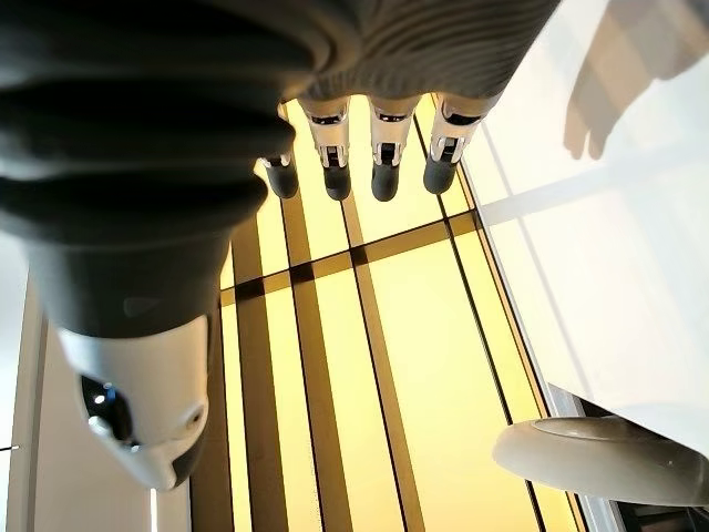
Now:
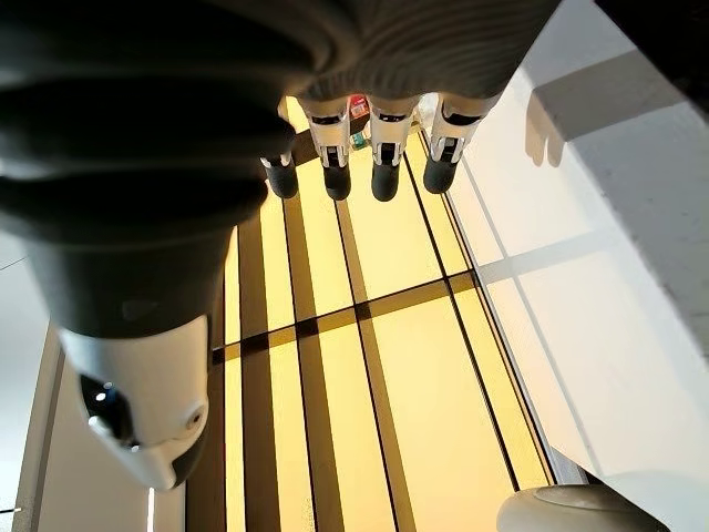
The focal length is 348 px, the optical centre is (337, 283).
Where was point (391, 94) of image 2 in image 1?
on the gripper
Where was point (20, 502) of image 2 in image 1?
[17, 441]
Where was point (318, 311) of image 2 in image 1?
[313, 256]
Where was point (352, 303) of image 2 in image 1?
[348, 246]
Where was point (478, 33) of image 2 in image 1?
on the gripper
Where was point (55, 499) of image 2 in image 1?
[53, 438]
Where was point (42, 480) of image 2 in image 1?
[38, 421]
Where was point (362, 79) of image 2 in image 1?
on the gripper
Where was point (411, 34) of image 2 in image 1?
on the gripper
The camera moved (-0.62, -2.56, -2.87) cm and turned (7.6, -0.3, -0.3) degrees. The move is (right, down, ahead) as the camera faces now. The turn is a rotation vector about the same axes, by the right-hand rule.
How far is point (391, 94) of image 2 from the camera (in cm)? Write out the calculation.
Match in image 1: it moves with the camera, so can't triangulate
Depth ≈ 8.9 cm
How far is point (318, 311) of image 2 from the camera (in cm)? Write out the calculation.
Match in image 1: (313, 256)
Lens distortion: small
Without the rotation = (313, 256) rotated by (-7.6, 0.3, 0.3) degrees = (315, 302)
Shift in y = 302 − 311 = -9 px, too small to triangulate
Depth ≈ 97.1 cm
